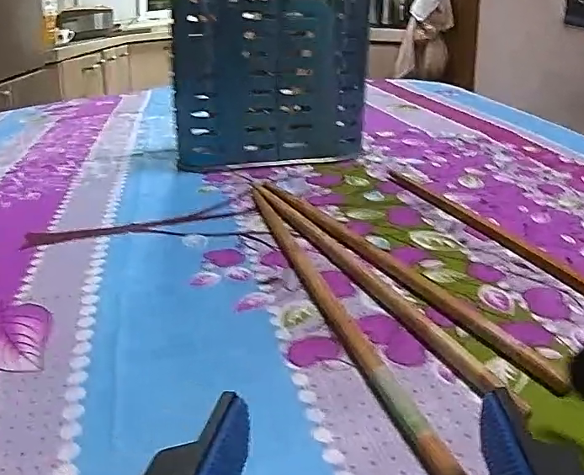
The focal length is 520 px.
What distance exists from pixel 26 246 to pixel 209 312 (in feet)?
0.446

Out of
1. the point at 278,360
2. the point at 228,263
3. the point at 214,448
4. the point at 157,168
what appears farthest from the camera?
the point at 157,168

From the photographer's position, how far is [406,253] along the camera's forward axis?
251mm

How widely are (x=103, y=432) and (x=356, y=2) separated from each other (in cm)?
31.6

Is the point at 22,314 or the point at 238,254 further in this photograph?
the point at 238,254

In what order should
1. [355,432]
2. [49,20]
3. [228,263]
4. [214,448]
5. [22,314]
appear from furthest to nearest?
[49,20] > [228,263] > [22,314] > [355,432] > [214,448]

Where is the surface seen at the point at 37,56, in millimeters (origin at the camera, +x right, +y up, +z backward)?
(-684, 478, -1199)

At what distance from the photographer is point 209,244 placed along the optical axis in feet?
0.866

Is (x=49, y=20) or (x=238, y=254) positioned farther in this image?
(x=49, y=20)

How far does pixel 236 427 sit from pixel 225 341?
8.1 cm

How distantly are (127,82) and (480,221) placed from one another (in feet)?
9.674

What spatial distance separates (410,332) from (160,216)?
0.563 feet

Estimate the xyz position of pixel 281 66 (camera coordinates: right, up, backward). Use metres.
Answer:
(-0.009, 0.119, -0.350)

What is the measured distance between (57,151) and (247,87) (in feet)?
0.725

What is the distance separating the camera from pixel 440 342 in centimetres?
17.8

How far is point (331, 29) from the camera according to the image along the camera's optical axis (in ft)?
1.128

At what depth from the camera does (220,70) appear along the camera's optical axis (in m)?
0.344

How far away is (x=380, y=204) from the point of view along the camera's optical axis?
31.0 cm

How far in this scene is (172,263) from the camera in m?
0.246

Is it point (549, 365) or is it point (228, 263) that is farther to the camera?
point (228, 263)

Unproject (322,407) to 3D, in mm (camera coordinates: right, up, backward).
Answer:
(9, -53, -155)

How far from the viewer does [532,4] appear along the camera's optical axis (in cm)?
150.2

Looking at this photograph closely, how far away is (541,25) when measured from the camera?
1539 millimetres
